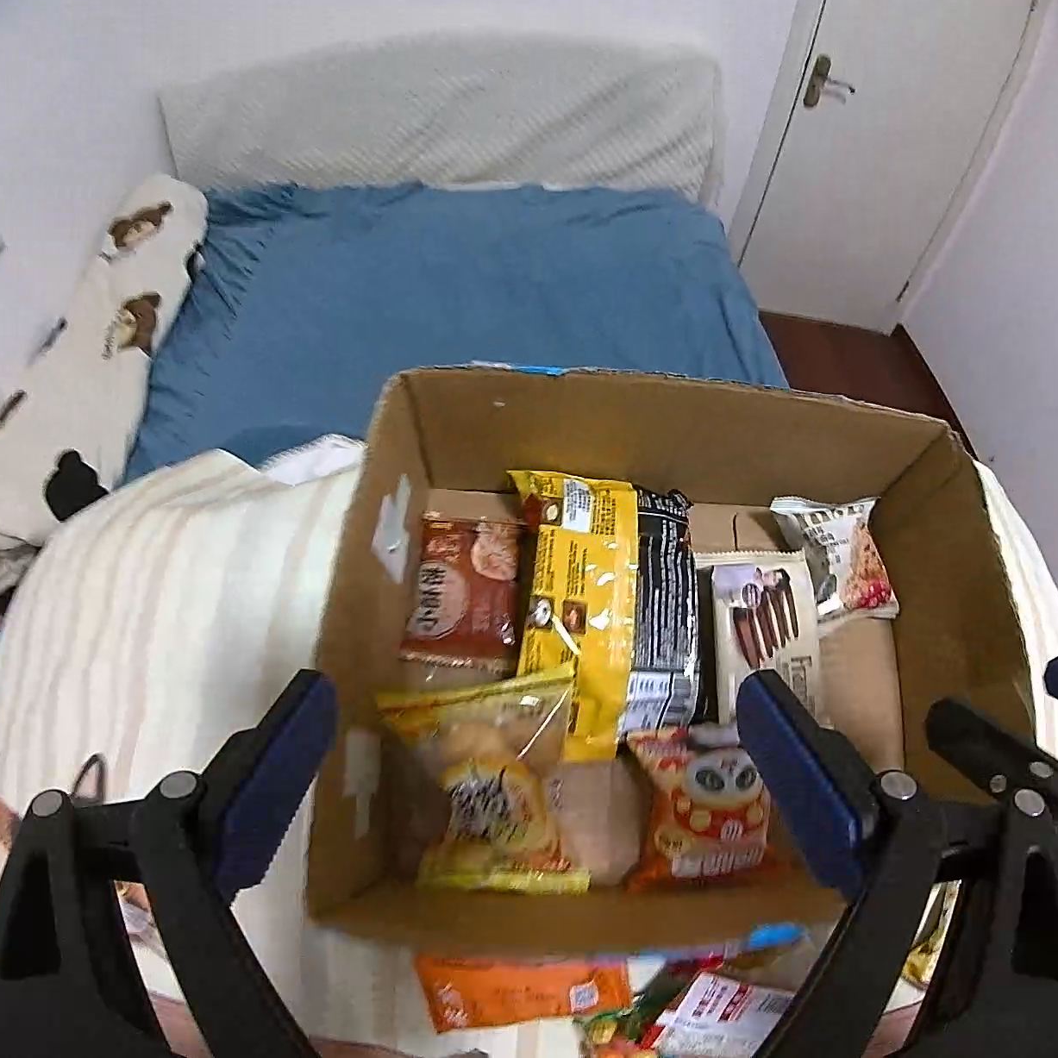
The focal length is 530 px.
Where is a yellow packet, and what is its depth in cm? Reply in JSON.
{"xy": [584, 522], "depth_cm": 27.9}
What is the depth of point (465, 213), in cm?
111.4
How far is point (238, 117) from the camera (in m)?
0.936
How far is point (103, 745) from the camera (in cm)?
22.8
